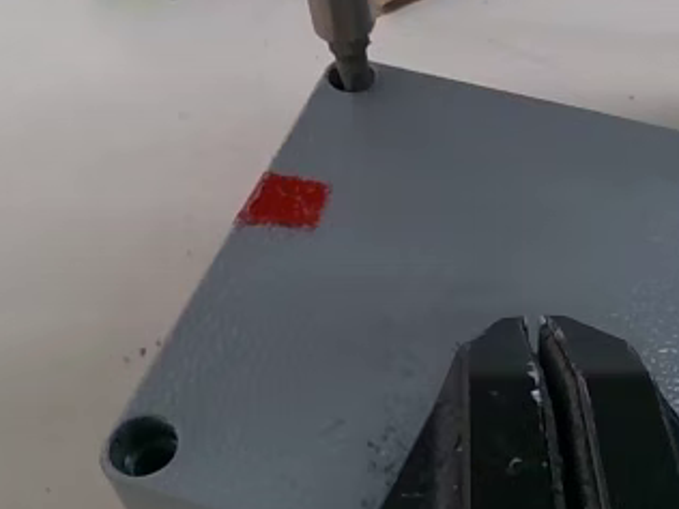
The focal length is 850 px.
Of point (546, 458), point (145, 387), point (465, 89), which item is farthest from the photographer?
point (465, 89)

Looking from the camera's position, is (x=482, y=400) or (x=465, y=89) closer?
(x=482, y=400)

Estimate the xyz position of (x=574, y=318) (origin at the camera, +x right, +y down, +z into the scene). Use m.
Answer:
(0.029, 0.008, 0.103)

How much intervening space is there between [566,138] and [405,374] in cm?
4.8

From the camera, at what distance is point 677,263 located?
0.11 metres

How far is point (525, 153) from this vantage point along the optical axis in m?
0.13

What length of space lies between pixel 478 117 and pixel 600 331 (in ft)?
0.15

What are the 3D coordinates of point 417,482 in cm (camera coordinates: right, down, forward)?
(0.7, 2.1, 7.7)

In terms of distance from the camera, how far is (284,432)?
0.325 ft

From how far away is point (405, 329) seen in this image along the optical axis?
0.11 meters

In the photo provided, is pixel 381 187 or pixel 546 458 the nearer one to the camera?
pixel 546 458

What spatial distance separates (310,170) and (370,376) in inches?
1.38

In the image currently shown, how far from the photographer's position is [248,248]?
116mm

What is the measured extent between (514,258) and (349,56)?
0.138 feet

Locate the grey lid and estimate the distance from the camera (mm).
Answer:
(478, 235), 117 mm

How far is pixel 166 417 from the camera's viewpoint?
101 millimetres

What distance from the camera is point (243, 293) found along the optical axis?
11.2cm

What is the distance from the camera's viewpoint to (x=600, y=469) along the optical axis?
6.5cm
